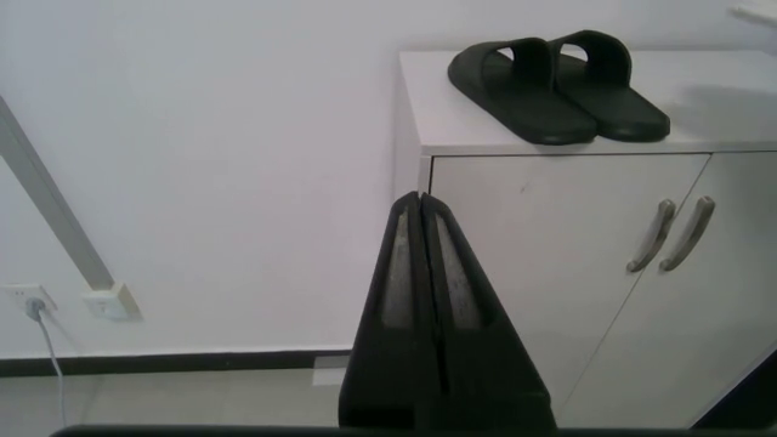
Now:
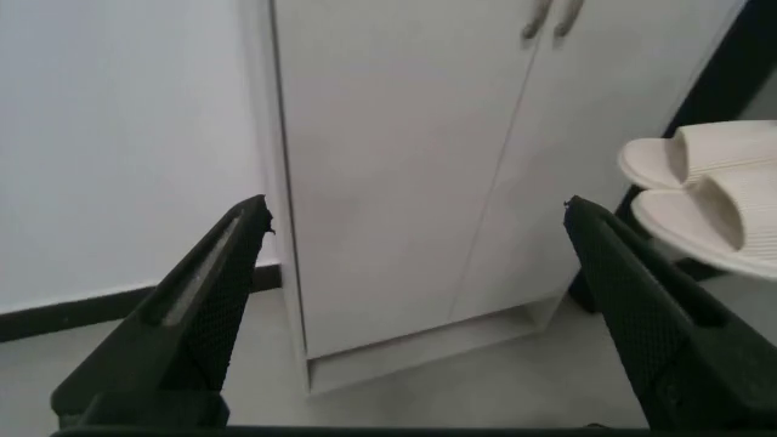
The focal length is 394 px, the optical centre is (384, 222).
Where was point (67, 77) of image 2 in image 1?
[270, 218]
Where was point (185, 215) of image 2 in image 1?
[326, 306]
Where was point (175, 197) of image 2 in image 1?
[322, 293]
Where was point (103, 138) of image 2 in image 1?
[283, 255]
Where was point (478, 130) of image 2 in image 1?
[577, 328]
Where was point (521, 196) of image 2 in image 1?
[613, 366]
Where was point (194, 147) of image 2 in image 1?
[344, 263]
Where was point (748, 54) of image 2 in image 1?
out of view
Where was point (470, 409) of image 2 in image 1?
out of view
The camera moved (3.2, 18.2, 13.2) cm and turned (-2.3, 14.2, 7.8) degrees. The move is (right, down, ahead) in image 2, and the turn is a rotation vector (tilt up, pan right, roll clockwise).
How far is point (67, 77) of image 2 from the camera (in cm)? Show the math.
In image 1: (270, 218)
Lens distortion: small
Without the rotation = (270, 218) rotated by (2.3, -14.2, -7.8) degrees = (153, 225)
Disparity in y = 225 − 77 = 148 px
Pixels from centre = 225 − 222 = 3 px
Depth = (focal length × move down − pixels from centre × move ahead) ÷ disparity = (394 × 18.2 − 3 × 13.2) ÷ 148 = (7170.8 − 39.6) ÷ 148 = 7131.2 ÷ 148 = 48.2 cm
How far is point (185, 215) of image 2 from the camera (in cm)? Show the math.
In image 1: (326, 306)
Lens distortion: small
Without the rotation = (326, 306) rotated by (2.3, -14.2, -7.8) degrees = (234, 309)
Disparity in y = 309 − 215 = 94 px
Pixels from centre = 309 − 222 = 87 px
Depth = (focal length × move down − pixels from centre × move ahead) ÷ disparity = (394 × 18.2 − 87 × 13.2) ÷ 94 = (7170.8 − 1148.4) ÷ 94 = 6022.4 ÷ 94 = 64.1 cm
